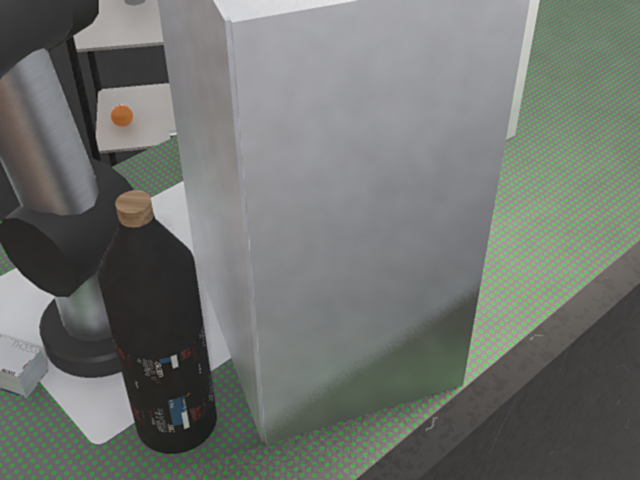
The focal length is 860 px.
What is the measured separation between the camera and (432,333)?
0.886m

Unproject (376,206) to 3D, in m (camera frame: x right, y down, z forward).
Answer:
(0.049, -0.029, 0.738)

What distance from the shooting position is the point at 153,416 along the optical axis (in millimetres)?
861

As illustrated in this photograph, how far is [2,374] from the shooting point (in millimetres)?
942

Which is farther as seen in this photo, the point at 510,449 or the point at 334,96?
the point at 334,96

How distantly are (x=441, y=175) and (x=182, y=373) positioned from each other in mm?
313

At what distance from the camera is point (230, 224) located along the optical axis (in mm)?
768

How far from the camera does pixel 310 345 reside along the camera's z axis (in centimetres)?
82.9

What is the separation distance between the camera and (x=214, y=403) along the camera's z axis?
0.917m

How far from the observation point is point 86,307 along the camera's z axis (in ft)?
3.073

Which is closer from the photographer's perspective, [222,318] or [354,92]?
[354,92]

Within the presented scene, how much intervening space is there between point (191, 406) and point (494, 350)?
0.366 metres

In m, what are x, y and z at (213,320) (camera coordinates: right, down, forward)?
(-0.130, 0.098, 1.044)

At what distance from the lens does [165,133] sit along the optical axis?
7.703 ft

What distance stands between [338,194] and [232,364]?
35.4 centimetres

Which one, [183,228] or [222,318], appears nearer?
[222,318]

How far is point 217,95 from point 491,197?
271mm
